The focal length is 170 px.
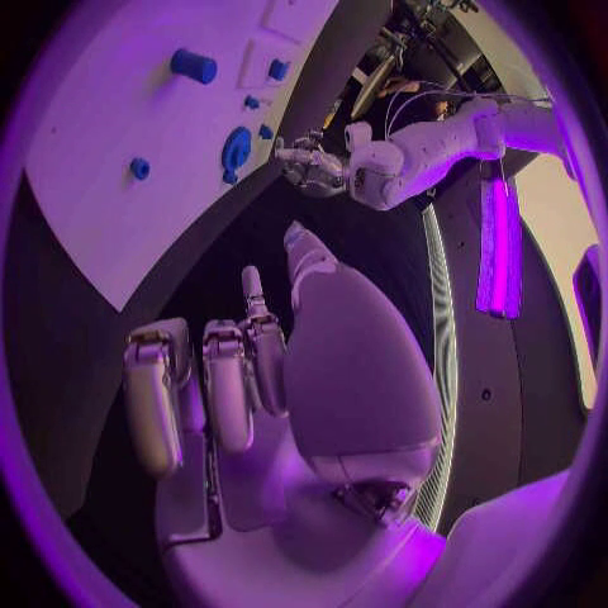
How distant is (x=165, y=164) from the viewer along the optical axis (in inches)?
4.75

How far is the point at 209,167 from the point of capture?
197mm

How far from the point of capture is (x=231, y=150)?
20.0cm

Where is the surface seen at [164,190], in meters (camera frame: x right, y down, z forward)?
(-0.153, -0.103, 0.142)

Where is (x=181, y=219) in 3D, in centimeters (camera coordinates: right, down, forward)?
(-17.3, -10.0, 20.6)

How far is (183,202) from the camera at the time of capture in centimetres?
18.7

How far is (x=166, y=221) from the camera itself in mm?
175

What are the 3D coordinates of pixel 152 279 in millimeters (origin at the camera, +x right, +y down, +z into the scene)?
(-236, -32, 215)

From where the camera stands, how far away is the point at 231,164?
0.727 feet

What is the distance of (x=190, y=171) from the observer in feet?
0.544

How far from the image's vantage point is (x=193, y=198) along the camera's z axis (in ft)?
0.668

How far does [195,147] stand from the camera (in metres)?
0.148

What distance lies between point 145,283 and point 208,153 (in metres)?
0.178
